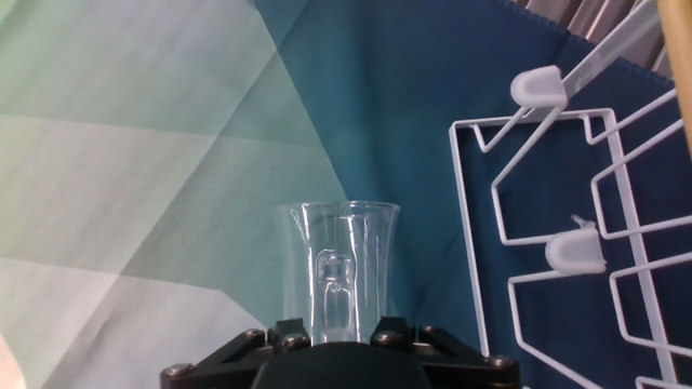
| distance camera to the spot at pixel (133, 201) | 38.7 cm. |
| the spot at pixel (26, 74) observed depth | 40.9 cm. |
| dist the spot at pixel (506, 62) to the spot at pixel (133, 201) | 32.5 cm. |
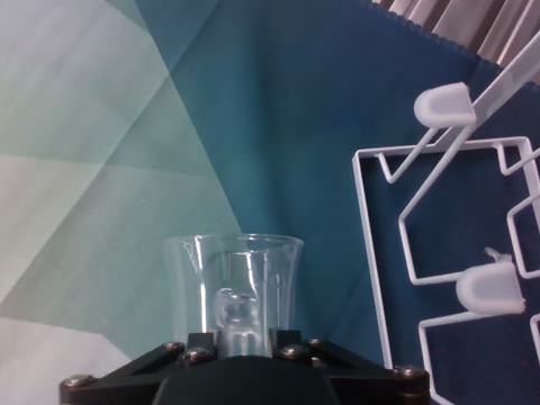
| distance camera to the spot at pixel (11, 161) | 38.0 cm. |
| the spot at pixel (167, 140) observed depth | 38.8 cm. |
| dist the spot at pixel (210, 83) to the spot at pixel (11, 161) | 16.3 cm. |
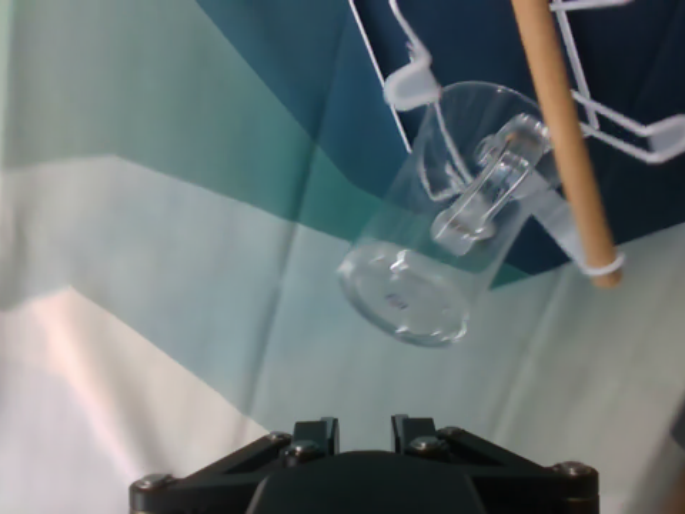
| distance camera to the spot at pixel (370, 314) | 34.0 cm. |
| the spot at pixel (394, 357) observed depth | 54.3 cm. |
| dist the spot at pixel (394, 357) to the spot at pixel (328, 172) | 17.1 cm. |
